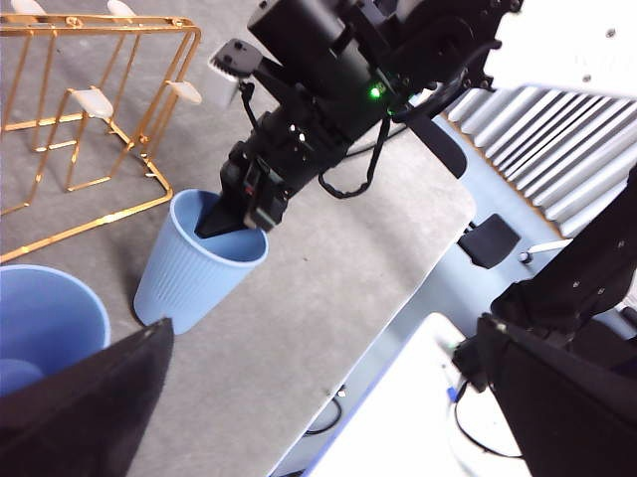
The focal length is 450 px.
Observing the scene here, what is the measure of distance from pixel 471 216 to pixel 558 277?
13.93 inches

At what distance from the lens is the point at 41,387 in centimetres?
9.0

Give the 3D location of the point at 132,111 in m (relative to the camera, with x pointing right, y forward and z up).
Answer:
(-0.229, 0.540, 0.152)

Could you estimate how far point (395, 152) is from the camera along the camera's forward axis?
0.865 meters

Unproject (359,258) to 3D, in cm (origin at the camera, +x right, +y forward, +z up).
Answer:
(4.6, 61.5, -2.7)

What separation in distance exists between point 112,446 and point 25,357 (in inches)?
10.64

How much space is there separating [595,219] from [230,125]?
477 millimetres

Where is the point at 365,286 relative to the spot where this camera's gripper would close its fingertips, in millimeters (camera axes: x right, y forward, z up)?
(52, 455, -35)

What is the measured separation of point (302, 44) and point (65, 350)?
0.248 metres

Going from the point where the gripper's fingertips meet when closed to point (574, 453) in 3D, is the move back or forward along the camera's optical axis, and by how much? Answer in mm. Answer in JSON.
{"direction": "back", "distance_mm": 41}

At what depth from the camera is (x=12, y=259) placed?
364mm

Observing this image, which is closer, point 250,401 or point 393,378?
point 250,401

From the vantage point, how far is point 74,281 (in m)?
0.274

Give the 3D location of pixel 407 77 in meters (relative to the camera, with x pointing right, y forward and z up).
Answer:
(0.053, 0.293, 0.105)

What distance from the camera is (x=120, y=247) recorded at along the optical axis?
425 millimetres

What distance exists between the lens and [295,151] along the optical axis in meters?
0.330

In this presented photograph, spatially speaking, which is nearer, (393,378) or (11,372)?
(11,372)

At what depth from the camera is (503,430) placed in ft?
1.879

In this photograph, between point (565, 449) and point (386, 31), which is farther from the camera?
point (386, 31)

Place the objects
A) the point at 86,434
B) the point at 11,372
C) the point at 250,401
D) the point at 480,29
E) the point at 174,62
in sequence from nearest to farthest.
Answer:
the point at 86,434
the point at 480,29
the point at 11,372
the point at 250,401
the point at 174,62

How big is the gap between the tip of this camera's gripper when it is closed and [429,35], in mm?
214

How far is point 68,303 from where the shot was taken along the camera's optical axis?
28.2cm

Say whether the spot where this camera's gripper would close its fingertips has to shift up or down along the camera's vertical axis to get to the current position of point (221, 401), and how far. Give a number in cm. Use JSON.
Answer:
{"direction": "down", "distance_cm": 11.4}

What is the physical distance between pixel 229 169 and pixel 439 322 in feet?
1.343

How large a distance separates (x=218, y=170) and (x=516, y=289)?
16.20 inches

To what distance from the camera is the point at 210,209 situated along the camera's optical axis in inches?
14.83

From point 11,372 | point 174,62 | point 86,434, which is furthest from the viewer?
point 174,62
